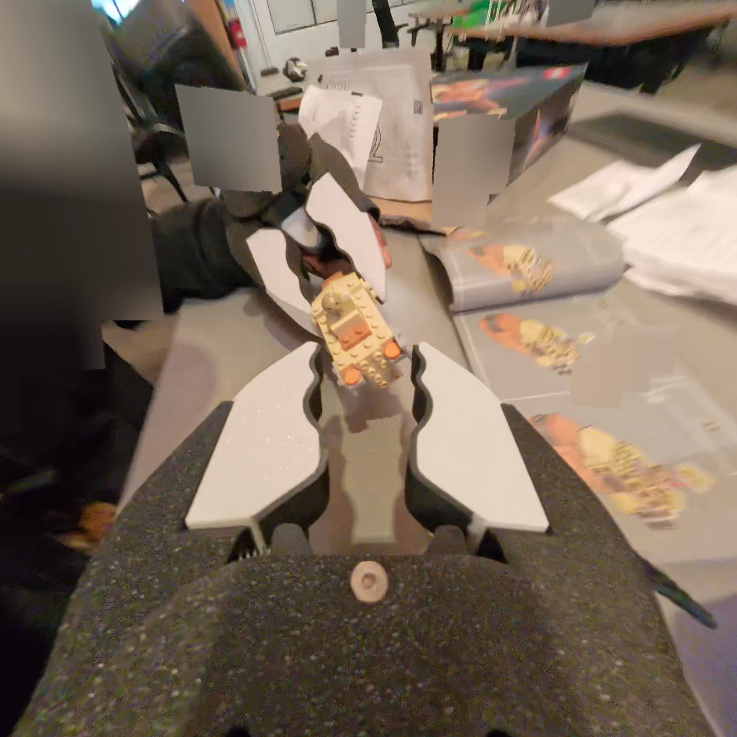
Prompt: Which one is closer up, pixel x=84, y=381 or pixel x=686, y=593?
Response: pixel x=686, y=593

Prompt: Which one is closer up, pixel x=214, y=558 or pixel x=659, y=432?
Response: pixel x=214, y=558

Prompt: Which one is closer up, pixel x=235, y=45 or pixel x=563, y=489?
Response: pixel x=563, y=489

